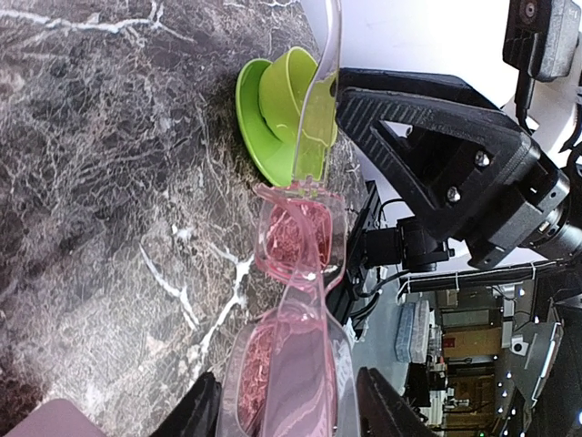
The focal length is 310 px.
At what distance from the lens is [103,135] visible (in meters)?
0.164

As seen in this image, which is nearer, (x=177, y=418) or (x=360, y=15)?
(x=177, y=418)

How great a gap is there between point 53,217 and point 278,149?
0.233 m

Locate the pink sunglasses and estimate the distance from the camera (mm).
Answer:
(296, 240), 139 mm

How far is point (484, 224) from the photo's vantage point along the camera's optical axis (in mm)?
126

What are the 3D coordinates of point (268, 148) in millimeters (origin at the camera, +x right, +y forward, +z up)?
(-15, 309, 71)

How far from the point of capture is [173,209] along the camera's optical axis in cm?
20.6

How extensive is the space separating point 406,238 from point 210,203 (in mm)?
324

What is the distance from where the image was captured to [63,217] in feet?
0.453

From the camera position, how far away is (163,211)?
0.199 metres

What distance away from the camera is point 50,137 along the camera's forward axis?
5.26 inches

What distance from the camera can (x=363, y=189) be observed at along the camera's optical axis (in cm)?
59.5

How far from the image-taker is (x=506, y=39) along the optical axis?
0.370 feet

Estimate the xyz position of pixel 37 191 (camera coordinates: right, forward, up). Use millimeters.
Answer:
(-127, 126, 14)

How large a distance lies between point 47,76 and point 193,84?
0.125 meters

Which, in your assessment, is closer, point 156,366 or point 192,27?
point 156,366

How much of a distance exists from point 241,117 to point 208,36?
0.095 metres

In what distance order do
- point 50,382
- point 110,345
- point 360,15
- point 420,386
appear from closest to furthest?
point 50,382 < point 110,345 < point 360,15 < point 420,386
